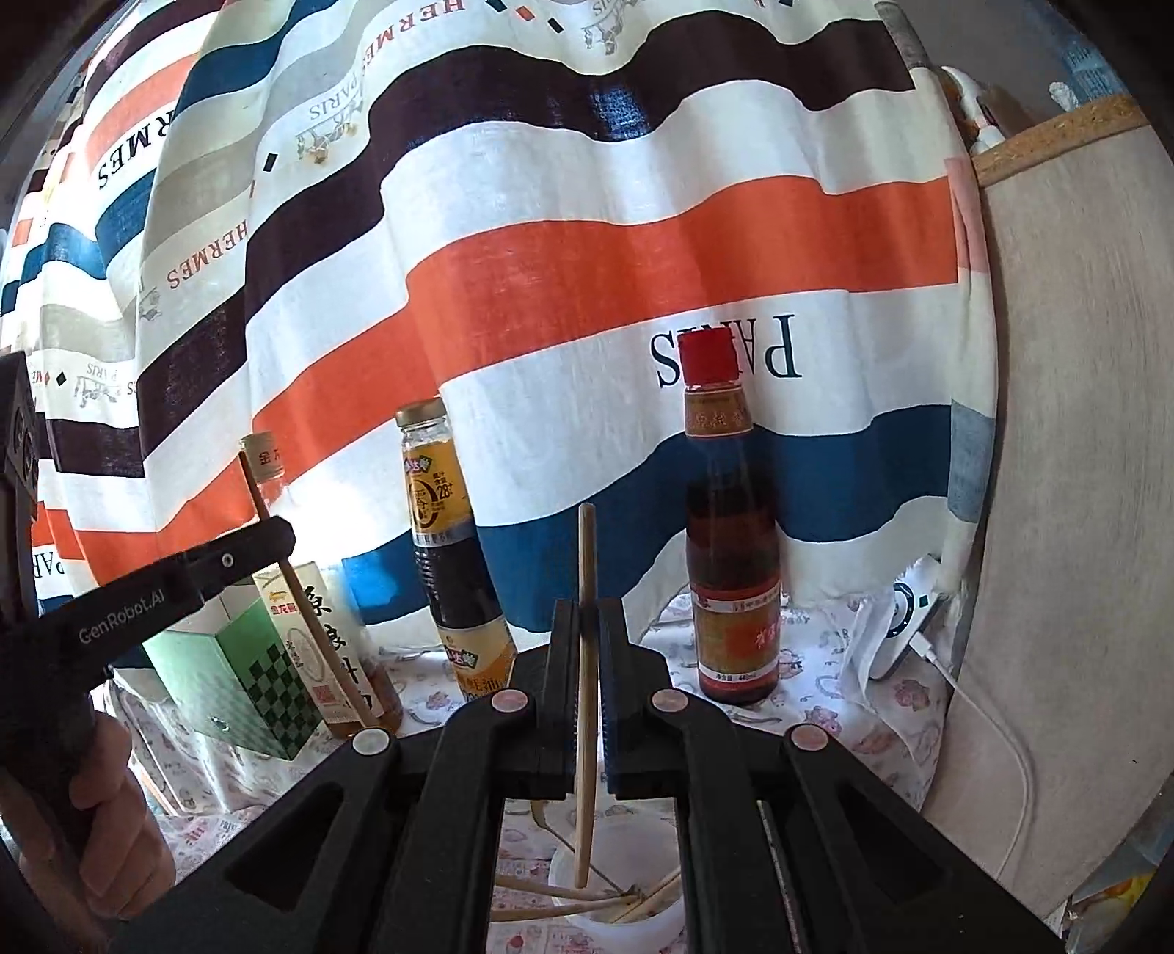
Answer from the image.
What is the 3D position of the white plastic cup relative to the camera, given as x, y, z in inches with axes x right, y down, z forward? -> (1.3, 9.7, 9.5)
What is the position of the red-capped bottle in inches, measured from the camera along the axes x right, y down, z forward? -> (3.5, 1.0, 10.6)
